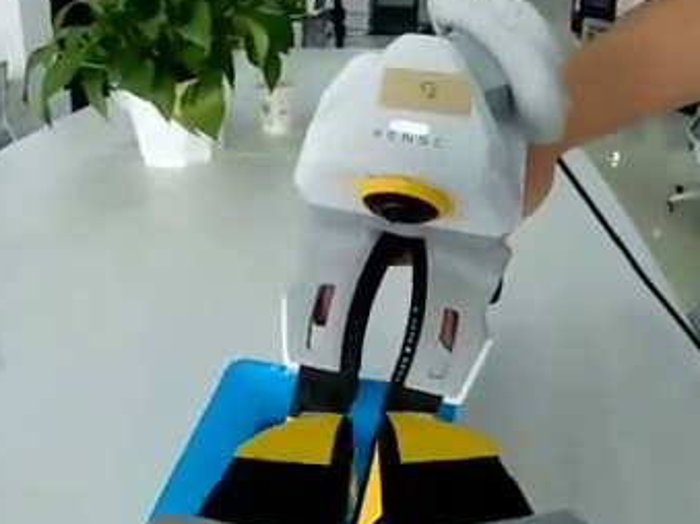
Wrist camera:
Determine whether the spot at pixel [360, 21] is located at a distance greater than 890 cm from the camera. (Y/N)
N.

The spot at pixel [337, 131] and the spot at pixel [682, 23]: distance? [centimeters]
20.2 cm.

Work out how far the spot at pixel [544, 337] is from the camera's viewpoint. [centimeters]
30.9 cm.

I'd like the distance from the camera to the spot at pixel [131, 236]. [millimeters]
440 mm.

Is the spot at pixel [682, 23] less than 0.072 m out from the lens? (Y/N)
N.

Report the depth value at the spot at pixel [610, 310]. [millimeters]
326 mm.

